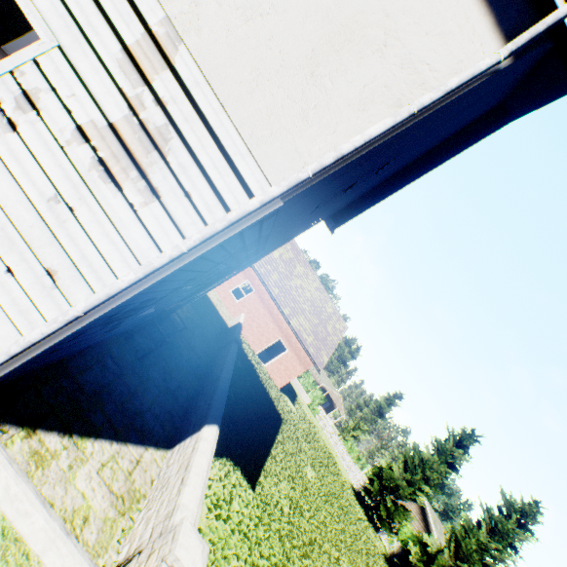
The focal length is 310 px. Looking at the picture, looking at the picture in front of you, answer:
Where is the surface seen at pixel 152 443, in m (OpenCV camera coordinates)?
(-2.17, 2.66, 5.18)

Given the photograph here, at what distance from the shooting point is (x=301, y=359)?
76.5 ft

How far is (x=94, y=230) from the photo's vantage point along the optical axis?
2.80 m

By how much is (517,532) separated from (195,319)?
24421mm

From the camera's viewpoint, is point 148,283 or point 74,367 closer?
point 148,283

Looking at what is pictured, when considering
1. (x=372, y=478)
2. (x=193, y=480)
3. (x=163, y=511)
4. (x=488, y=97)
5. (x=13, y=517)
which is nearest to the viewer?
(x=13, y=517)

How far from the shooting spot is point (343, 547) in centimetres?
1273

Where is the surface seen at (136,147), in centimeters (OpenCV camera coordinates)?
(-130, -120, 282)

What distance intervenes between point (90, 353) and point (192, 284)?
77.0 inches

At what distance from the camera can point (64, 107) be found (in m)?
2.76

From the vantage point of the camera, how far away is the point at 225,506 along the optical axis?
6.08 metres

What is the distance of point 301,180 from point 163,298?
118 inches

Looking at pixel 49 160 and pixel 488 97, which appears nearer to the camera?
pixel 49 160

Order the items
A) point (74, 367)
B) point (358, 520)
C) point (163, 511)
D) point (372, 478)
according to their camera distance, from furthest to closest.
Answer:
point (372, 478), point (358, 520), point (74, 367), point (163, 511)

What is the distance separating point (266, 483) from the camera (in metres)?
9.12

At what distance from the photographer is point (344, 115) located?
2985mm

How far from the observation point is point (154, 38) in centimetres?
281

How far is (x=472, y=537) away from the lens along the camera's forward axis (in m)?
19.1

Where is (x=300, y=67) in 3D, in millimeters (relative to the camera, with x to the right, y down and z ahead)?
(160, -2005, 2937)

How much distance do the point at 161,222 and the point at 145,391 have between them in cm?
433

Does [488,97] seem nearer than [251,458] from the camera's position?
Yes

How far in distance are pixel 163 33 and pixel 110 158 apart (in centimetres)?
119

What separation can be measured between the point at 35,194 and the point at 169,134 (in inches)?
49.1
